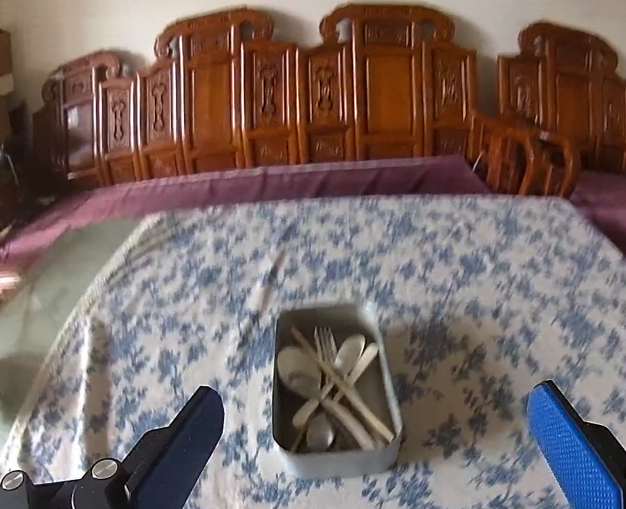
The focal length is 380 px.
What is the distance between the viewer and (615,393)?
337mm

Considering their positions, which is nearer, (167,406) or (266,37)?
(167,406)

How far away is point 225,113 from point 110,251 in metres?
0.854

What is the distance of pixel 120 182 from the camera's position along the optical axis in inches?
61.06

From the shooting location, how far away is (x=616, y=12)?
1.035 m

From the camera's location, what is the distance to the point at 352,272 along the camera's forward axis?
61.8 cm

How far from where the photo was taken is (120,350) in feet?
1.658

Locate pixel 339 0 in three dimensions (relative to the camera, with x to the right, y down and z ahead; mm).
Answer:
(61, -997, 1252)

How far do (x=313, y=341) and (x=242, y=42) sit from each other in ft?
4.276

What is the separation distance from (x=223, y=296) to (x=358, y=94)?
1060 millimetres

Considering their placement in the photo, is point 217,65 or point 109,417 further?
point 217,65

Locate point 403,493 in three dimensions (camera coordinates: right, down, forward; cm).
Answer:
(7.8, 22.5, 30.0)

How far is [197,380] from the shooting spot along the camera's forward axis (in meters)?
0.450

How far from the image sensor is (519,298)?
51.7 cm

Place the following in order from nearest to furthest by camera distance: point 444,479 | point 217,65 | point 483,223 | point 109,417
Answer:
point 444,479
point 109,417
point 483,223
point 217,65

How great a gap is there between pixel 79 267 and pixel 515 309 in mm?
855

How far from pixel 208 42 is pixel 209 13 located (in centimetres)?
13.0

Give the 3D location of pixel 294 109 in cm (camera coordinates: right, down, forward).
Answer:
(-8.4, -55.9, 139.4)

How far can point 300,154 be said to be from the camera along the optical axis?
1.447m

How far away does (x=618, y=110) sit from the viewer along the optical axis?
1.201 metres

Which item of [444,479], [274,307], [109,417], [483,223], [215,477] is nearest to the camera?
[444,479]

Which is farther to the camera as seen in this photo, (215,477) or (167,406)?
(167,406)

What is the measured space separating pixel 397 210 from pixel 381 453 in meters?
0.576
